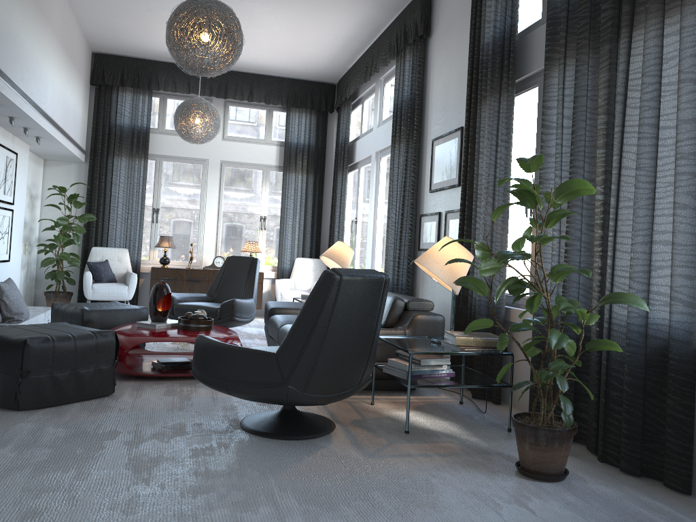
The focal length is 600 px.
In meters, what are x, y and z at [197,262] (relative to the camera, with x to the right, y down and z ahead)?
(-2.02, 0.35, 8.08)

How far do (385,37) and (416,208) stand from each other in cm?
205

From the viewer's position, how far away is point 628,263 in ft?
8.83

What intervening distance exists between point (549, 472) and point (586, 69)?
6.43ft

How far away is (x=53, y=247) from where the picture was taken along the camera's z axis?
23.1 ft

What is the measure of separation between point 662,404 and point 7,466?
8.64ft

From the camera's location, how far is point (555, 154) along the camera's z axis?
3282 millimetres

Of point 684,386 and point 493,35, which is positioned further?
point 493,35

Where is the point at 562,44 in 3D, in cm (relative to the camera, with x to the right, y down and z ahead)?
(116, -104, 326)

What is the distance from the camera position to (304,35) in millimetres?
6695

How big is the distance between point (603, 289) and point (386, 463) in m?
1.30

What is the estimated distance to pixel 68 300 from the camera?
716cm

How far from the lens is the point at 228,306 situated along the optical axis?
17.4ft

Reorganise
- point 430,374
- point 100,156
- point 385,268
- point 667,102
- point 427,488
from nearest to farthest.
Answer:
point 427,488 → point 667,102 → point 430,374 → point 385,268 → point 100,156

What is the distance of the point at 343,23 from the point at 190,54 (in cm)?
256

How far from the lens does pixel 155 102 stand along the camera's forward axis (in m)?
8.01

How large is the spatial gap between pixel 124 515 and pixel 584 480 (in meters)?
1.79

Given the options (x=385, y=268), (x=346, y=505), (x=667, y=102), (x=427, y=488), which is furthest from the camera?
(x=385, y=268)

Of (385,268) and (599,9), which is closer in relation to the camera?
(599,9)

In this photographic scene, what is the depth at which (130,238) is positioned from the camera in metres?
7.77

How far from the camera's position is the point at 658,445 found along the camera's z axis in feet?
8.30

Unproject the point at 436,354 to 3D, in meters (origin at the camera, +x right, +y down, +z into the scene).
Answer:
(0.45, 0.60, 3.05)
